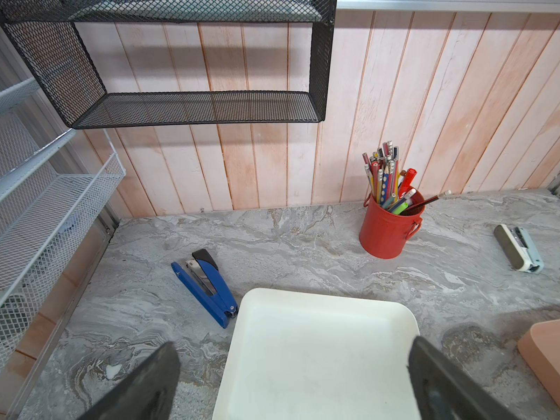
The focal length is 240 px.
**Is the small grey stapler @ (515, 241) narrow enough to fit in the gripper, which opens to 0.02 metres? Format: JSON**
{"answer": false}

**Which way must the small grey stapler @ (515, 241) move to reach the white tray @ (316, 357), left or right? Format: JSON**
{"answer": "left"}

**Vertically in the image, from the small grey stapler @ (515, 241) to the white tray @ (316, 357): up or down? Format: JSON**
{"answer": "down"}

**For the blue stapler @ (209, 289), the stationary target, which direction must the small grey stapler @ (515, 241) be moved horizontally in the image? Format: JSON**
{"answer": "left"}

